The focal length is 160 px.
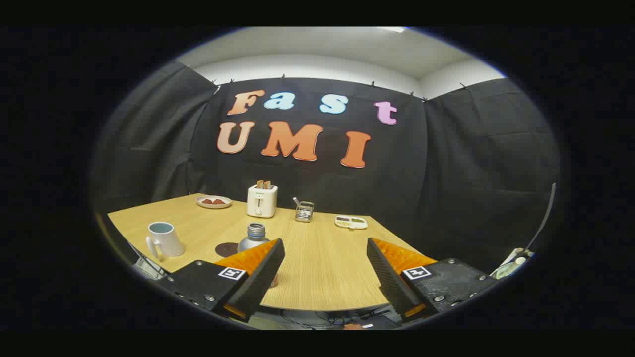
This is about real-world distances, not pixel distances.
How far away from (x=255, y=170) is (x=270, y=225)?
0.526m

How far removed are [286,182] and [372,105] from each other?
2.842ft

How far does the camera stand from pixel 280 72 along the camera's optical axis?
106.8 centimetres

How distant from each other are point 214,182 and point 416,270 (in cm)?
129.7

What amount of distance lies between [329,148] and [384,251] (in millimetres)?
941

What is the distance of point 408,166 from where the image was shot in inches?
39.12

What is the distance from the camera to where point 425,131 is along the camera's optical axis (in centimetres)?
98.5

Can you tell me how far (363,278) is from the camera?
0.330m

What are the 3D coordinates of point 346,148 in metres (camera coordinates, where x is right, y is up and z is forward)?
(0.156, 0.240, 1.001)

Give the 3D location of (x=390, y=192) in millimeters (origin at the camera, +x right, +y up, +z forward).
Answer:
(459, -86, 1001)

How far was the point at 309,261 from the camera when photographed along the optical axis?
40.9 cm

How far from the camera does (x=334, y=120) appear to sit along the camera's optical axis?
996 millimetres

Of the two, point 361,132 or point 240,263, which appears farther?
point 361,132

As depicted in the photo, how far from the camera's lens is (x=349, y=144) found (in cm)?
100.0

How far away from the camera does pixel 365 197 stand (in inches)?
39.66

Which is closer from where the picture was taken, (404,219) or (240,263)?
(240,263)

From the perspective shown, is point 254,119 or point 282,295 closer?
point 282,295

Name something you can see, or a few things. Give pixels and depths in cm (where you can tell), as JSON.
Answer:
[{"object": "plate", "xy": [214, 201], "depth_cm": 74.2}, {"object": "bottle", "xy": [254, 238], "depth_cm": 25.2}, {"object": "small wire holder", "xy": [303, 211]}, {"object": "toaster", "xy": [262, 200], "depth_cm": 71.0}, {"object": "flat dish", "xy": [351, 222], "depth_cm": 80.8}, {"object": "coaster", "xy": [226, 249], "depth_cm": 36.0}]
